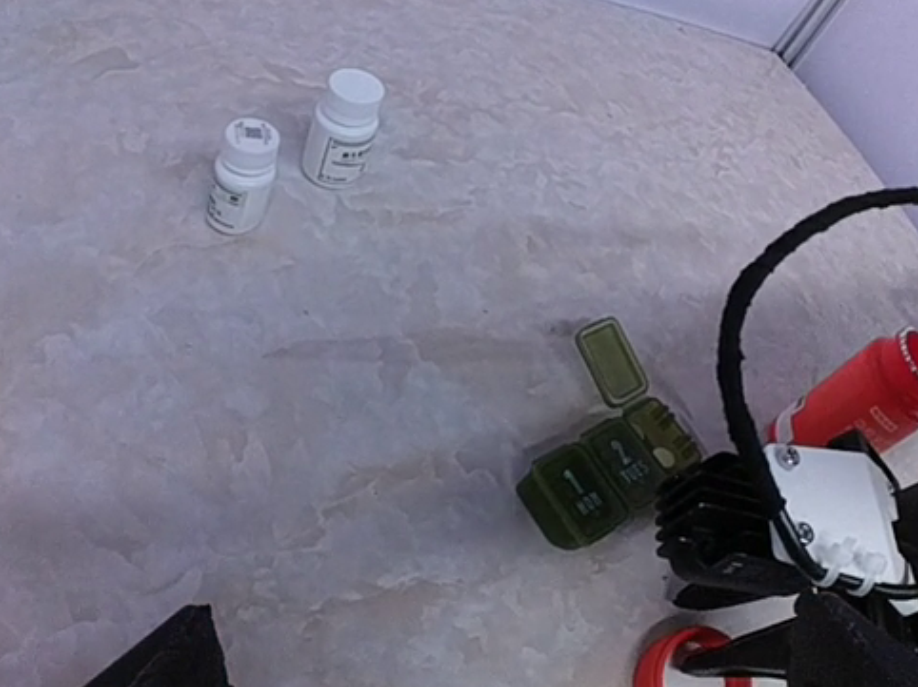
Prompt: Suppose the red bottle at pixel 888,389 is rotated so it points at the cap at pixel 355,94. Does it then point right or left in the camera's view?
Response: left

Prompt: If the image were mirrored left-to-right, which side would the red bottle at pixel 888,389 be on relative to the cap at pixel 355,94, left or right?
Response: left

